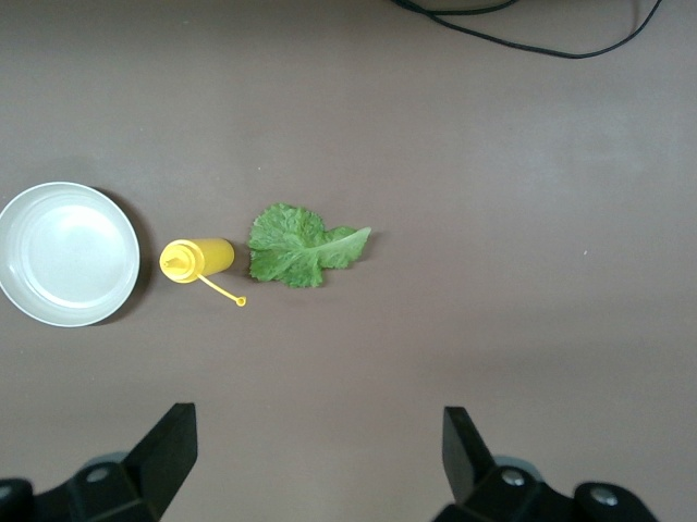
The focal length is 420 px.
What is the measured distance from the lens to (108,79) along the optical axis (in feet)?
1.874

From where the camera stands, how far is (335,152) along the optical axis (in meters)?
0.586

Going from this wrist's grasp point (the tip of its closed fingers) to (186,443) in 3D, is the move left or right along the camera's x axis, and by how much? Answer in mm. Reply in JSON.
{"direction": "left", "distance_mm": 45}

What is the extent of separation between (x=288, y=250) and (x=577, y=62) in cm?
47.9

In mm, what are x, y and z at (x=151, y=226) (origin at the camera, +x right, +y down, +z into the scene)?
(-280, -51, 590)

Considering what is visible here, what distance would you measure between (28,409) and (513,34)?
0.876 metres

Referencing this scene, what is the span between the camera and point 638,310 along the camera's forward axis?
0.613 m

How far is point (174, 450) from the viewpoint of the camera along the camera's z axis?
0.432 ft

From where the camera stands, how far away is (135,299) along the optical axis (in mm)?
599

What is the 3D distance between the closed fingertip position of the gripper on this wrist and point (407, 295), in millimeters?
452

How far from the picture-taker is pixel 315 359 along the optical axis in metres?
0.612

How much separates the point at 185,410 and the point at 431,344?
50.2 centimetres

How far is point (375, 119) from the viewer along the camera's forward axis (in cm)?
58.3

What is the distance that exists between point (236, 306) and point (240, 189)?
16.5 centimetres

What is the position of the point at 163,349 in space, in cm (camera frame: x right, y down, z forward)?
(-27.1, 12.6, 60.7)

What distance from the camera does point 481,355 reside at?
2.017 ft

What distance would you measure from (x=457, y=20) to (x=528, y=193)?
258 mm

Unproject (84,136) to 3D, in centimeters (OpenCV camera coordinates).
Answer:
(-36.9, -17.5, 57.7)

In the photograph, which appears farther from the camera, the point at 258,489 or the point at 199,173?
the point at 258,489

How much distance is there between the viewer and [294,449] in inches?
24.56

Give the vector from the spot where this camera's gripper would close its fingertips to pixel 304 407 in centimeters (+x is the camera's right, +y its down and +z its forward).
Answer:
(-5.8, 15.3, 45.4)

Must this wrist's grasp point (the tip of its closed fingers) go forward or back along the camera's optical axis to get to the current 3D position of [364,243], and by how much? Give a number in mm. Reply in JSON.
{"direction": "forward", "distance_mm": 398}

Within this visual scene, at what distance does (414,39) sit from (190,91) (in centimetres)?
31.6

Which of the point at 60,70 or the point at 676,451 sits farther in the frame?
the point at 676,451

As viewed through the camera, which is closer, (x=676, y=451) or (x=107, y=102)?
(x=107, y=102)
